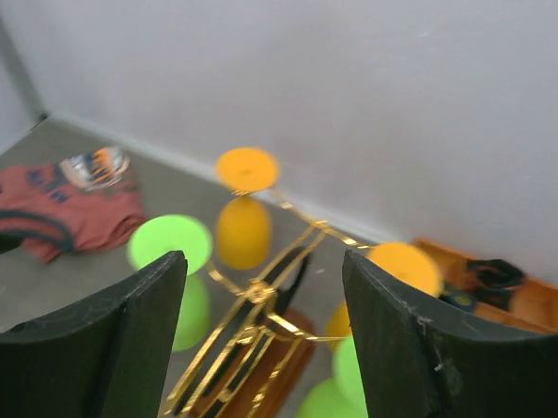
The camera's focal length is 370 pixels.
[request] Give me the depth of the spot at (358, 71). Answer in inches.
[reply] Approximately 20.3in.
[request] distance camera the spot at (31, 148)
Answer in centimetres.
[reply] About 78.3cm.
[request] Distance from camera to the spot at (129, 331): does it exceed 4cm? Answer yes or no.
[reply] Yes
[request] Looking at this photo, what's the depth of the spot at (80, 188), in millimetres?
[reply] Around 706mm.
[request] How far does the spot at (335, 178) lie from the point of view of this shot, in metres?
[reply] It's 0.672m away.
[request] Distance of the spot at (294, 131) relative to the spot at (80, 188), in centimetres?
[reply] About 43.1cm, straight-line.
